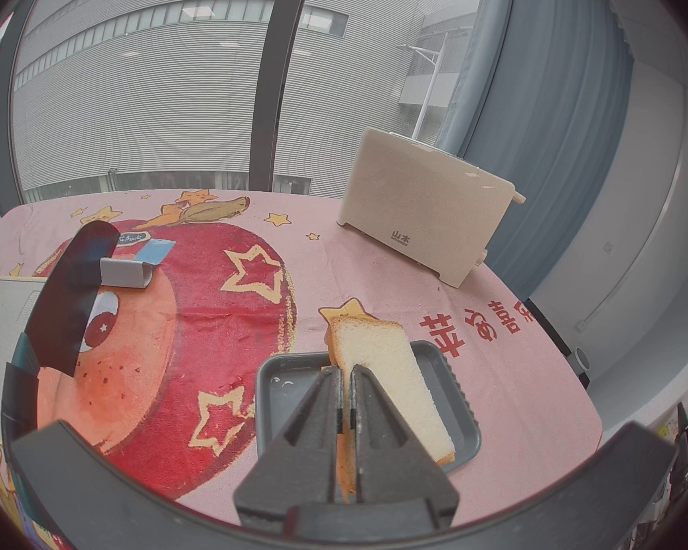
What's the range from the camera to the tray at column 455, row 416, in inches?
5.6 in
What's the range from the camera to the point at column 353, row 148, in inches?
25.9 in
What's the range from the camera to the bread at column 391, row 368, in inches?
3.7 in
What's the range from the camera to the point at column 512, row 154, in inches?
19.9 in
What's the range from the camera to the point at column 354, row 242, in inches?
12.3 in
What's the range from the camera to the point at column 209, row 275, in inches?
7.7 in
